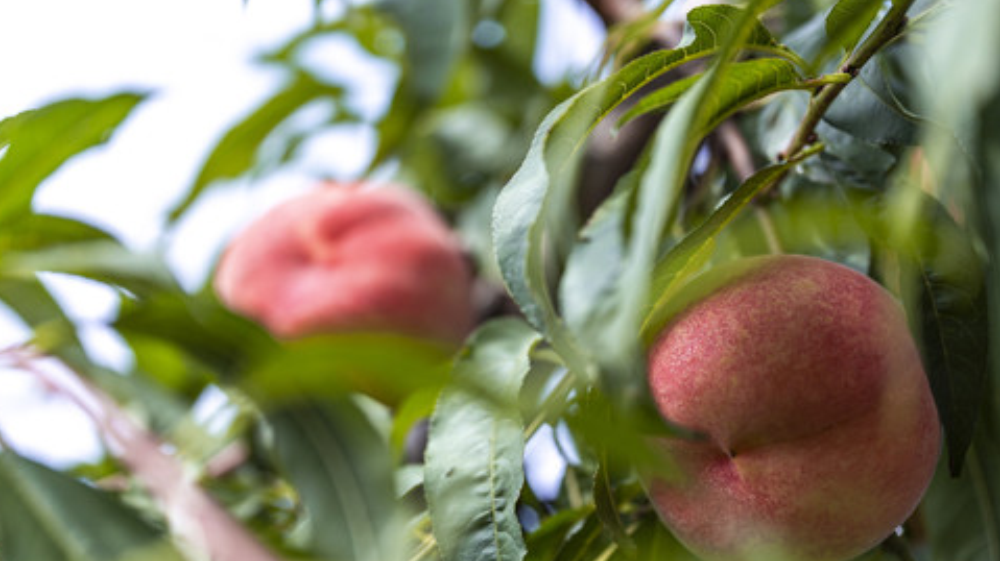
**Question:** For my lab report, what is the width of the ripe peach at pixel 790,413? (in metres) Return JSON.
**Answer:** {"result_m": 0.069}

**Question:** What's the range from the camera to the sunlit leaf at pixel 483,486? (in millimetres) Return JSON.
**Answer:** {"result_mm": 476}

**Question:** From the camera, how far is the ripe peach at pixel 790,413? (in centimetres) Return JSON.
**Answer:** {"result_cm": 48.2}

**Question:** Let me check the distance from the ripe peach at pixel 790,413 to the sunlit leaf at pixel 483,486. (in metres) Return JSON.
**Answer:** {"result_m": 0.078}

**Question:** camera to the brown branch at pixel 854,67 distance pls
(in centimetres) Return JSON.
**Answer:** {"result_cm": 46.7}

